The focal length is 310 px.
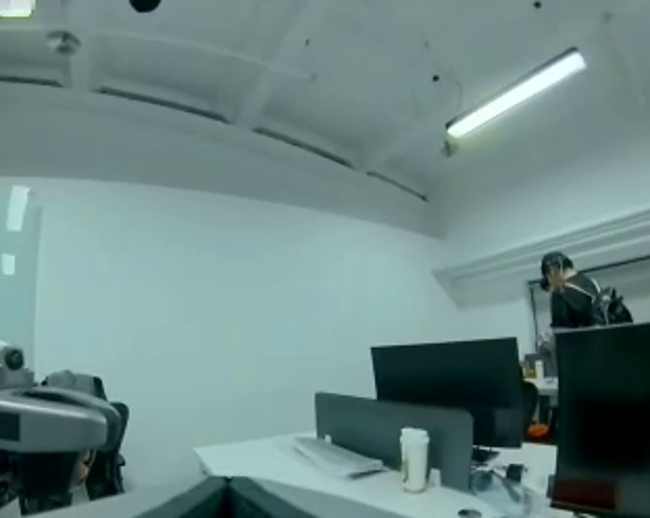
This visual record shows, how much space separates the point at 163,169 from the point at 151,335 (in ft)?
4.449

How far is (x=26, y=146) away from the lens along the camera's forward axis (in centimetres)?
166.2

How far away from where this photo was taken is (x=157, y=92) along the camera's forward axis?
258.0 centimetres

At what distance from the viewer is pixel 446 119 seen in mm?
3175

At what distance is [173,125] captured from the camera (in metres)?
2.513

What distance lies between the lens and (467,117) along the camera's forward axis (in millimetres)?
2531

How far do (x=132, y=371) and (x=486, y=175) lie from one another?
4.401m

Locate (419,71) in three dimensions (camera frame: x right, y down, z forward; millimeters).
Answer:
(915, -1693, 2805)

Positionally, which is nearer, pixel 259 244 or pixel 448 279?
pixel 259 244

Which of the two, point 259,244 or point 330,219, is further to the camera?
point 330,219

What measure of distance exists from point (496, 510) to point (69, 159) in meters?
3.027

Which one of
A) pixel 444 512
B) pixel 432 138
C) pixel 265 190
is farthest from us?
pixel 432 138

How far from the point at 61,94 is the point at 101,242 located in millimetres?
1465

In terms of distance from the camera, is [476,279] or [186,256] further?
[476,279]

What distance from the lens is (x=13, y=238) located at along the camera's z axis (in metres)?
1.398

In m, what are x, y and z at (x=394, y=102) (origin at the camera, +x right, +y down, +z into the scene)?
(0.742, -1.562, 3.182)

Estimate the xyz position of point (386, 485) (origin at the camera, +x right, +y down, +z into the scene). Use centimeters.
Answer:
(24.9, 74.3, 91.8)

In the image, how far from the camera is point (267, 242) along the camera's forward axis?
2638mm

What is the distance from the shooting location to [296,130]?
3.433 meters

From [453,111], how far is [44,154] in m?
3.603

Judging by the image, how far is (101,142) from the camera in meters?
2.049

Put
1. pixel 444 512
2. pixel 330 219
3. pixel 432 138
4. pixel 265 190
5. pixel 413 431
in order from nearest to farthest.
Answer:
pixel 444 512 → pixel 413 431 → pixel 265 190 → pixel 330 219 → pixel 432 138

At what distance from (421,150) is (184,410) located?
12.569 feet
